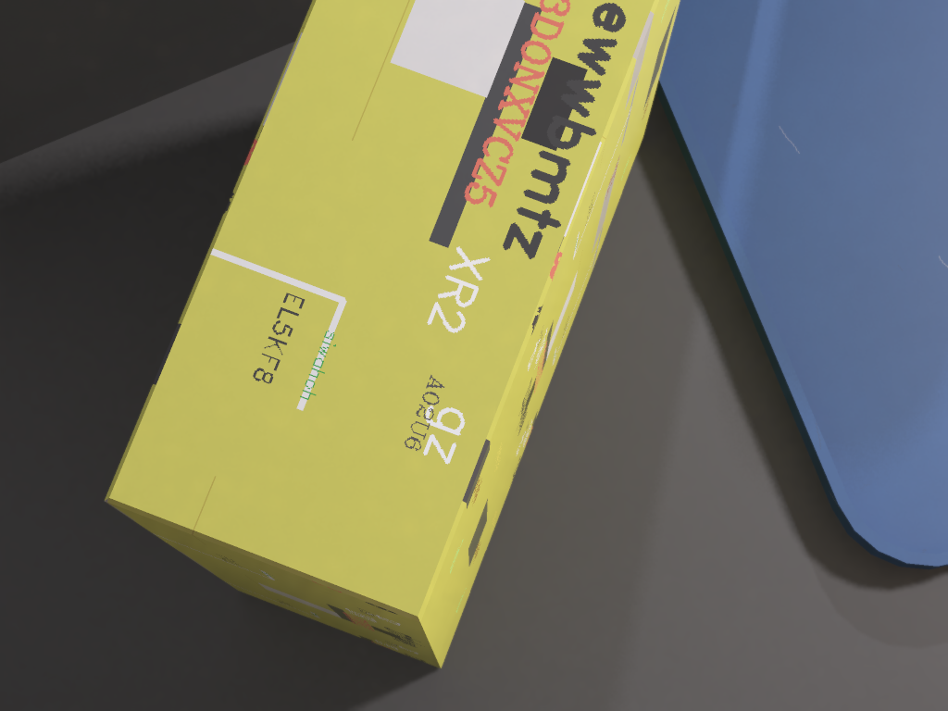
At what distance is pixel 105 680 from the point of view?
1.890 ft

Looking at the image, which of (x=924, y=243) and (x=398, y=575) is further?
(x=924, y=243)

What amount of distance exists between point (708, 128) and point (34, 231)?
0.197 m

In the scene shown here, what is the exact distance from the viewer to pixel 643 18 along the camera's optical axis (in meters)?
0.388

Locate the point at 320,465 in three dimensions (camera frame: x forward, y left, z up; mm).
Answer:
(372, 27, -20)

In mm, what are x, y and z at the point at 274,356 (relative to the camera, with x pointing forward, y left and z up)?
(376, 36, 0)

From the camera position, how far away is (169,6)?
1.797 ft

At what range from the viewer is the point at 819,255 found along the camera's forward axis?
595 millimetres

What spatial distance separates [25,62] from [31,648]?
16.2 centimetres

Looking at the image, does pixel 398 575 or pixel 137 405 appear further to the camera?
pixel 137 405

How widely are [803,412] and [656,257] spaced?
6.2 centimetres

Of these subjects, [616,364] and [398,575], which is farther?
[616,364]

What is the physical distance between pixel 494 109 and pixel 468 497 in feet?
0.236

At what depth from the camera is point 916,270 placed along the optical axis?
59.4 cm

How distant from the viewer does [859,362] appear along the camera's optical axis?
589mm

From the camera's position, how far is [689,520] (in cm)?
58.4

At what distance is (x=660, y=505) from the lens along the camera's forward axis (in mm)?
585

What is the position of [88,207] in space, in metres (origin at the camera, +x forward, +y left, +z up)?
(0.601, 0.112, 0.043)

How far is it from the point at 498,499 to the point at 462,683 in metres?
0.072

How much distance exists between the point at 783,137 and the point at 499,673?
0.572 feet

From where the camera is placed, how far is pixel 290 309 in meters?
0.378
